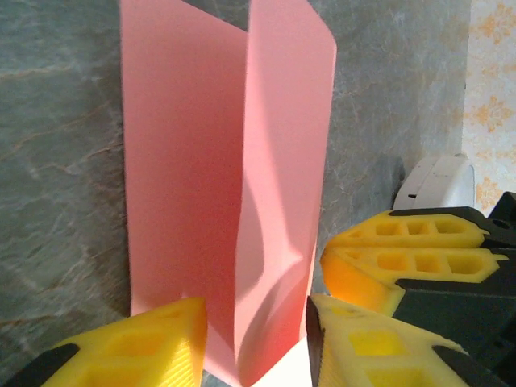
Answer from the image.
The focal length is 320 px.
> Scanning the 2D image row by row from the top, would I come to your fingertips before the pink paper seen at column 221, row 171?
No.
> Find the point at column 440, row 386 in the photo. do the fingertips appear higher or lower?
In the photo, the fingertips appear higher than the point at column 440, row 386.
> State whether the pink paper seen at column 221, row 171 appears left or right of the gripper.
Left for the pink paper seen at column 221, row 171.
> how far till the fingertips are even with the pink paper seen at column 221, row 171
The pink paper seen at column 221, row 171: 2.8 cm.
